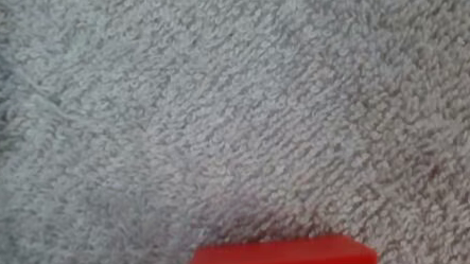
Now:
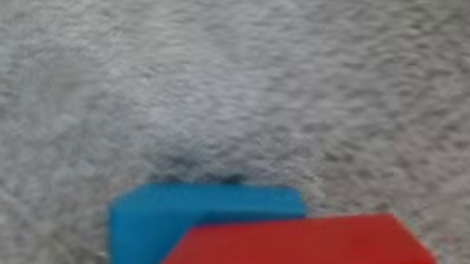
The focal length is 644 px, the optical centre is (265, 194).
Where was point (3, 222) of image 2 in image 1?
out of view
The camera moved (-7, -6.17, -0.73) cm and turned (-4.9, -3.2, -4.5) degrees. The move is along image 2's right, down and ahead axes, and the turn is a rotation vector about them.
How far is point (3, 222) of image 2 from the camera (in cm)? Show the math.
Match in image 1: out of view, so can't triangulate
Depth by eye ≈ 15.2 cm
